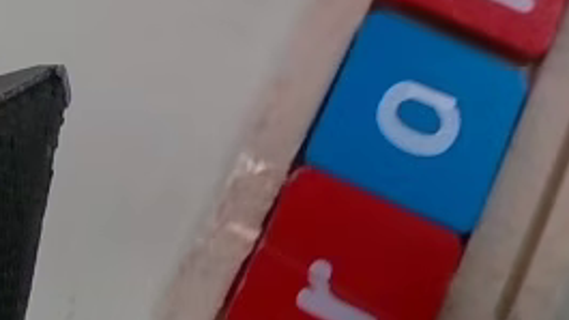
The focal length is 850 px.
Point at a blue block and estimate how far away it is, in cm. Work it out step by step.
Pixel: (421, 112)
Opposite edges: (335, 79), (501, 155)
Apparent span = √((501 - 335)² + (155 - 79)²) = 183 px
True span ≈ 3.1 cm
Depth = focal length × true span / apparent span = 850 × 3.1 / 183 = 14.4 cm
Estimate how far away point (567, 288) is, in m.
0.147
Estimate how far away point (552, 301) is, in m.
0.141
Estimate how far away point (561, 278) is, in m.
0.143
